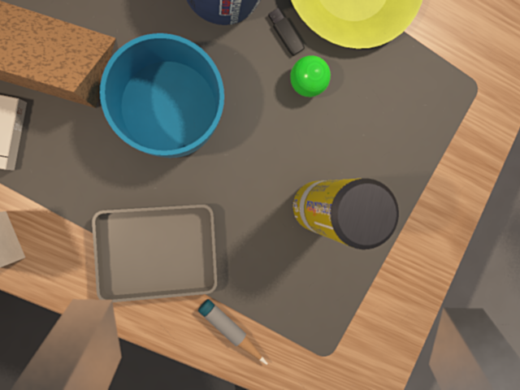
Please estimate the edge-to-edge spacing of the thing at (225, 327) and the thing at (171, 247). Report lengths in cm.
1 cm
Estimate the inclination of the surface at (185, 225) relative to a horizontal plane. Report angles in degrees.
0 deg
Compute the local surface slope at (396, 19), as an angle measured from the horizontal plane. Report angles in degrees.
22 deg
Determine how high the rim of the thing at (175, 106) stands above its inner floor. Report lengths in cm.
6 cm
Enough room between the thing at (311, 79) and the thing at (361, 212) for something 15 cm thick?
No
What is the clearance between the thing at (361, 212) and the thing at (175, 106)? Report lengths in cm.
10 cm
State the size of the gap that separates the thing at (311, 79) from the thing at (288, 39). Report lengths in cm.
1 cm
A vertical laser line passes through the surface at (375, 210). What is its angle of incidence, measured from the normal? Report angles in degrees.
0 deg
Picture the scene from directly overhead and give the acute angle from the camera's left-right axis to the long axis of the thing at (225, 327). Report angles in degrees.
45 deg
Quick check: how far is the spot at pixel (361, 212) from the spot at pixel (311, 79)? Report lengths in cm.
16 cm
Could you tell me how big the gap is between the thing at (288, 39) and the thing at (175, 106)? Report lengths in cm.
9 cm
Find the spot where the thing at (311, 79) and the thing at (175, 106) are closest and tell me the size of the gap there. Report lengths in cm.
7 cm
